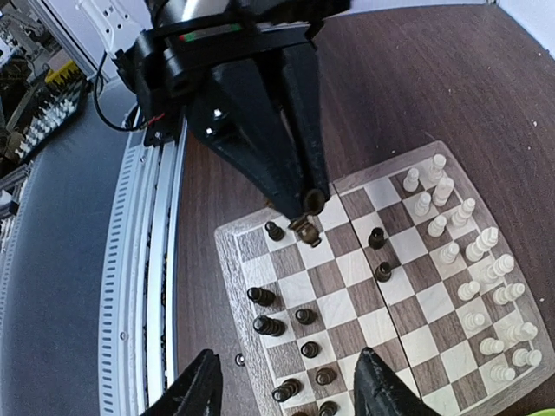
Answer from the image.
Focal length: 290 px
please estimate depth for point (469, 369)
Measure in mm. Tell me briefly.
Maybe 197 mm.
How far is point (169, 308) from me, looking through this camera in mm? Tell me briefly.
Estimated at 322 mm.
Would point (434, 129) be farther from the viewpoint than point (464, 25)? Answer yes or no.
no
